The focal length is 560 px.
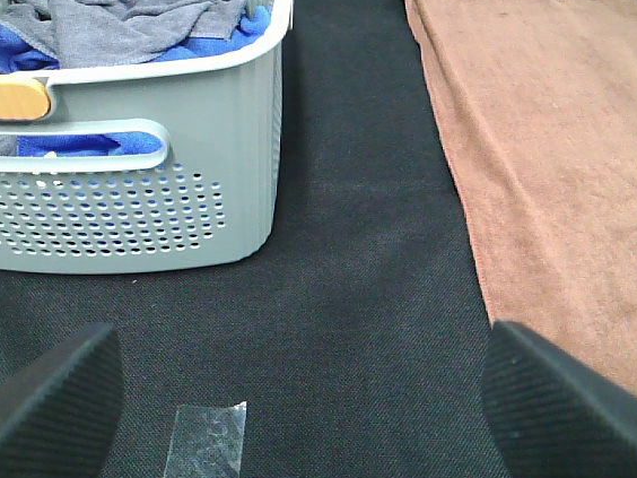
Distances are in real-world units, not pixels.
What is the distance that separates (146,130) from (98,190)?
62mm

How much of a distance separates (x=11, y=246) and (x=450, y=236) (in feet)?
1.07

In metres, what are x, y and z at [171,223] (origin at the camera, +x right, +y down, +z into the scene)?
(-0.098, -0.011, 0.369)

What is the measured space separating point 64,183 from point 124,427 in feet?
0.51

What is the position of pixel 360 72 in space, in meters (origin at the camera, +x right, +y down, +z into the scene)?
(0.045, -0.176, 0.587)

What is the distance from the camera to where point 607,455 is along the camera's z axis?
0.265 feet

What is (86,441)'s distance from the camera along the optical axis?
0.10 m

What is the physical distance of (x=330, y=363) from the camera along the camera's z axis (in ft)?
1.26

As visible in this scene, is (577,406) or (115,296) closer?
(577,406)

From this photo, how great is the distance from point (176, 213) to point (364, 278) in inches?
5.95

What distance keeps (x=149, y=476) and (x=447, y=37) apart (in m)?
0.53

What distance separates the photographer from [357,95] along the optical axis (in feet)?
1.85

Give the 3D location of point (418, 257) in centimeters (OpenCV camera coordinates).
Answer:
(7.9, 1.4, 44.2)

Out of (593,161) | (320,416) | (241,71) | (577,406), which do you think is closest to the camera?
(577,406)

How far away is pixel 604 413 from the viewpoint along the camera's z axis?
0.08m

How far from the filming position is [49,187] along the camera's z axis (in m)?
0.33

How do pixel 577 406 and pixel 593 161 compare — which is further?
pixel 593 161

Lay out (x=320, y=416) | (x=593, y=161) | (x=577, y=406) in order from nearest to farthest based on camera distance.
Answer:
1. (x=577, y=406)
2. (x=320, y=416)
3. (x=593, y=161)

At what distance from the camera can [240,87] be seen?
29.1cm

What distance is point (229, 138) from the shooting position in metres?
0.32

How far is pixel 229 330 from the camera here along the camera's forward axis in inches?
15.57

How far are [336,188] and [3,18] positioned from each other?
0.33 meters

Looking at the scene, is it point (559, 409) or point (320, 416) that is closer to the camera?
point (559, 409)
